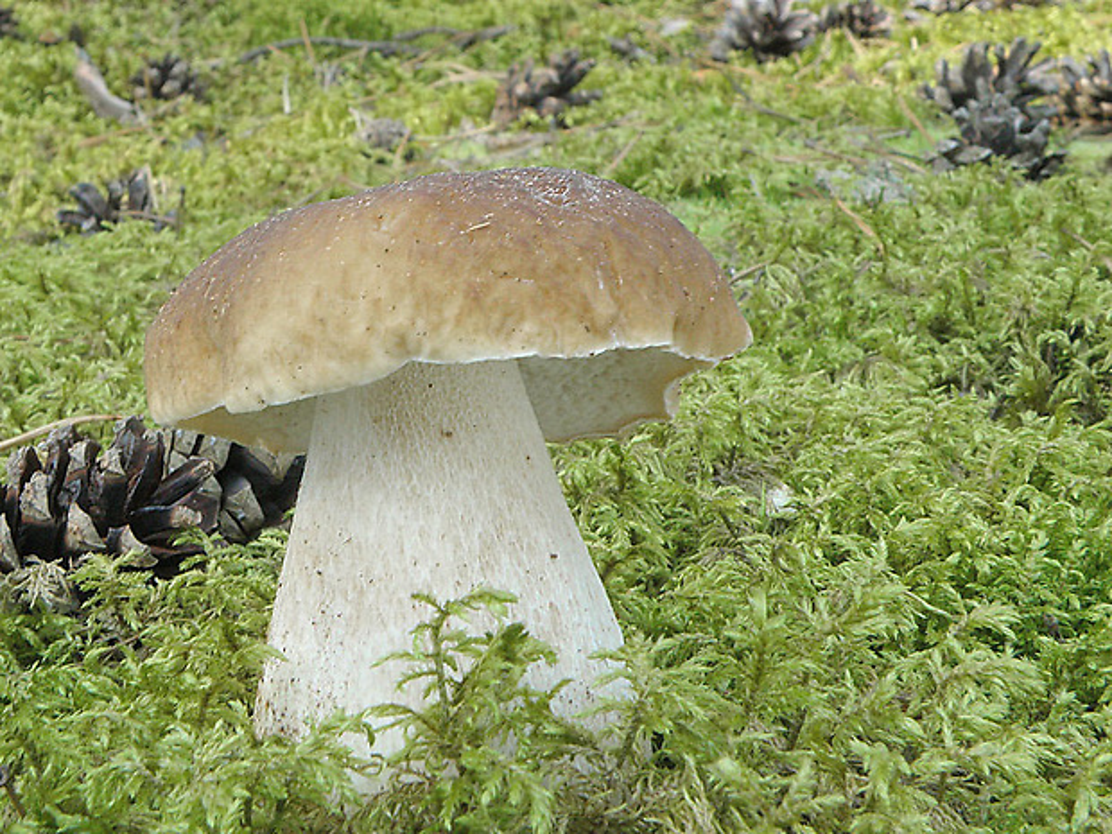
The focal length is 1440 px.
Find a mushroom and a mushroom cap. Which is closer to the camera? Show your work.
Mushroom: pixel (436, 406), depth ≈ 23.4 cm
Mushroom cap: pixel (447, 304), depth ≈ 20.1 cm
Compare the depths: 20.1 < 23.4
Closer to the camera: mushroom cap
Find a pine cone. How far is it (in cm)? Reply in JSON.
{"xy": [996, 78], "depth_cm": 48.9}
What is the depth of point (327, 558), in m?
0.231
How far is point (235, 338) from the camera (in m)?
0.208
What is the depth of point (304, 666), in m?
0.229
